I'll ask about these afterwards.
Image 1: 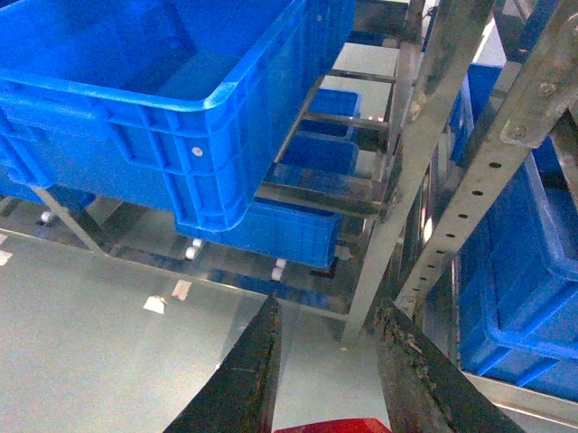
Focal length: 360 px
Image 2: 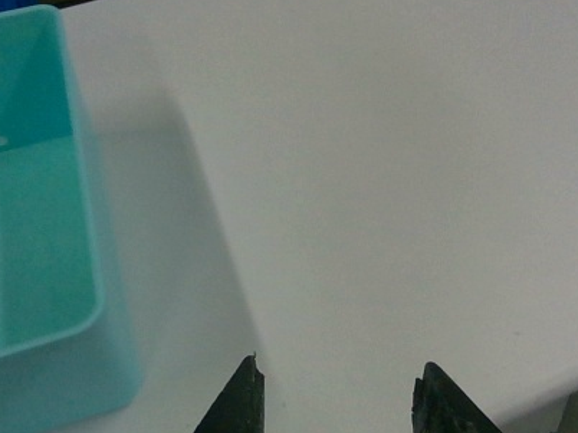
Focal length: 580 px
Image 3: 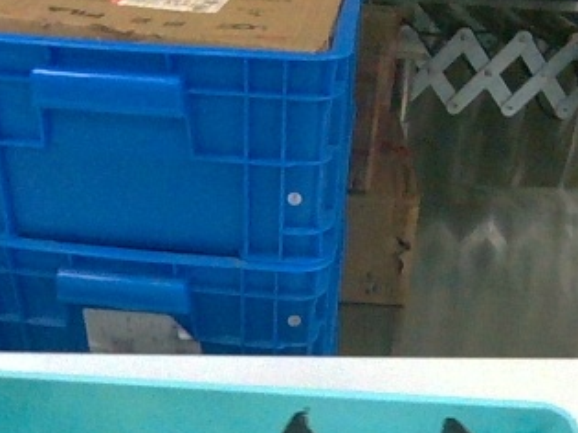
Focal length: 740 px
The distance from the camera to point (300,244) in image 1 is 838 millimeters.
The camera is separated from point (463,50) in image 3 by 1365 millimeters.
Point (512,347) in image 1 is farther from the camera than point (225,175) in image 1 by 143 millimeters.
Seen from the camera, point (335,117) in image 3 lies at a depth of 526 millimeters.
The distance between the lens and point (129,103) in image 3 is 494 millimeters.
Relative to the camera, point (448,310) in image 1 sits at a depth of 732 millimeters.
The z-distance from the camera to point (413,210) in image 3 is 985 millimeters.
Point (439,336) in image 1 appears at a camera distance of 691 millimeters.
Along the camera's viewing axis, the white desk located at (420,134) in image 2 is 424 millimeters out.
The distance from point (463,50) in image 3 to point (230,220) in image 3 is 948 millimeters.
